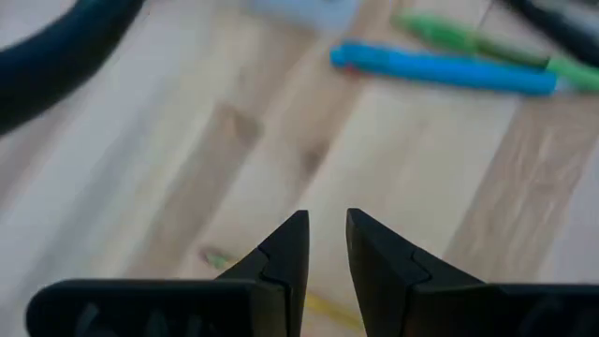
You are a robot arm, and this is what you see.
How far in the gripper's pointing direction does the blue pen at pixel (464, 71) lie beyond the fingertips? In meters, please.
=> 0.097
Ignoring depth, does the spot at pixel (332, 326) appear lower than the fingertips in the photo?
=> yes
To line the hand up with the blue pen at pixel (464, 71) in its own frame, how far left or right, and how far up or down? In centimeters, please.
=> right by 8.9 / up by 5.0
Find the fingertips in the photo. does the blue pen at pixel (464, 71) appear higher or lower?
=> higher
